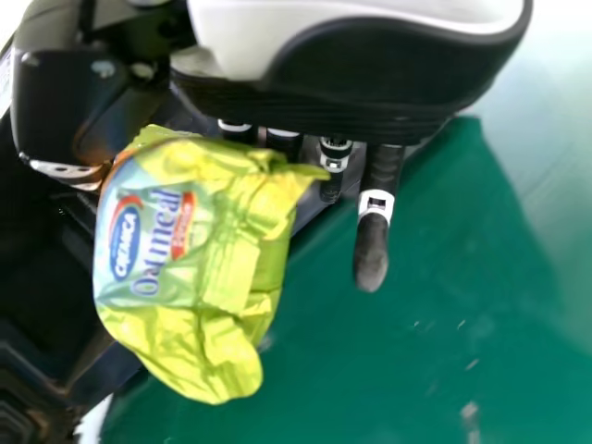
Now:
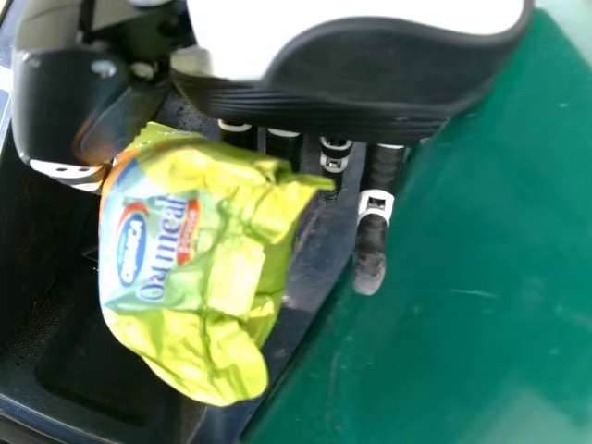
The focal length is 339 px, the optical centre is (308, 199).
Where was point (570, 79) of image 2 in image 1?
[440, 219]
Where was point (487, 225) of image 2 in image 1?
[321, 307]
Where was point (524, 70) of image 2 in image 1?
[417, 195]
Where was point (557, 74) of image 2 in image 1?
[435, 210]
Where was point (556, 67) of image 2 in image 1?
[438, 204]
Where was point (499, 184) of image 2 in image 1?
[345, 281]
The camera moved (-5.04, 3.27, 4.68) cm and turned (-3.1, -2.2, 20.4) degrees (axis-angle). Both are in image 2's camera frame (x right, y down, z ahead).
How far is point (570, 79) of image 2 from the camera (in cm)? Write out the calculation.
In image 1: (440, 219)
Lens distortion: too large to triangulate
Estimated depth ≈ 12.6 cm
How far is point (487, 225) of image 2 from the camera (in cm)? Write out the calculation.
In image 1: (321, 307)
Lens distortion: too large to triangulate
Estimated depth ≈ 14.6 cm
